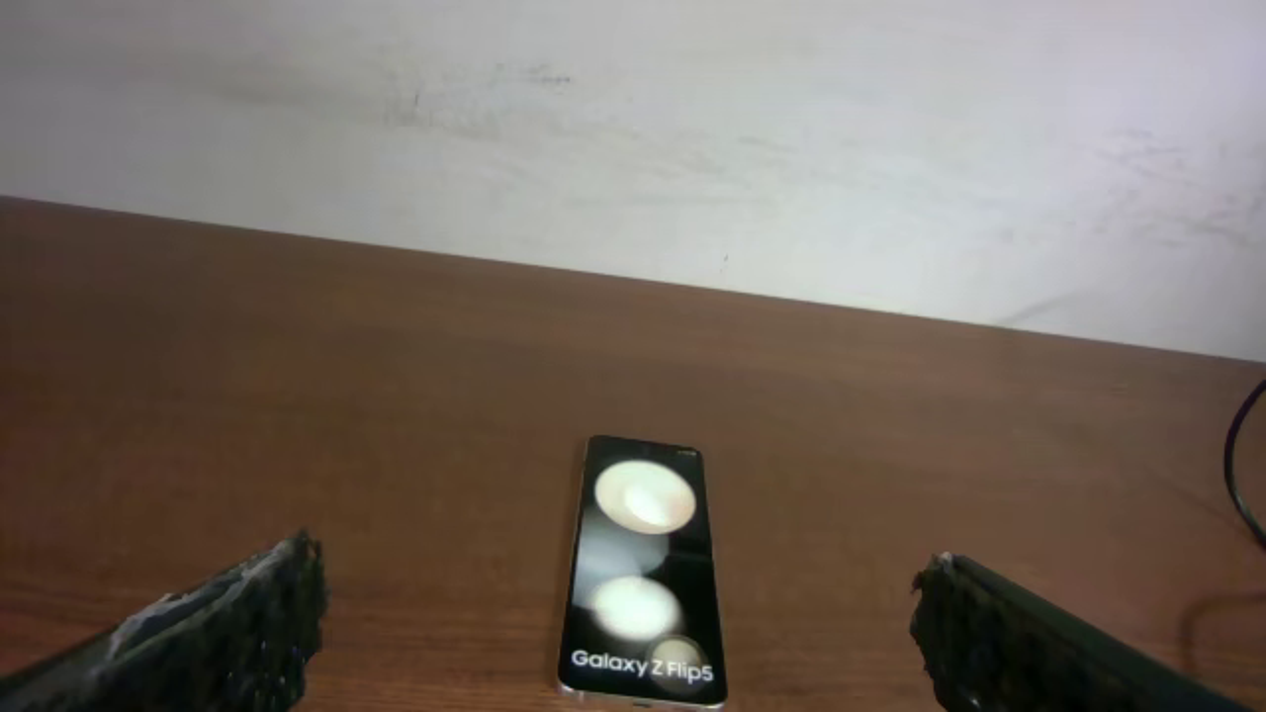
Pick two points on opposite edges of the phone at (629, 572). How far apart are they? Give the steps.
Physical span: about 6.9 cm
Edges: (573, 565), (714, 583)
Span in pixels = sqrt((714 - 573)^2 + (583 - 565)^2) = 142 px
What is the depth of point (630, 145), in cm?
56.6
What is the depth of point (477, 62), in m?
0.528
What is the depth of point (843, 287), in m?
0.643
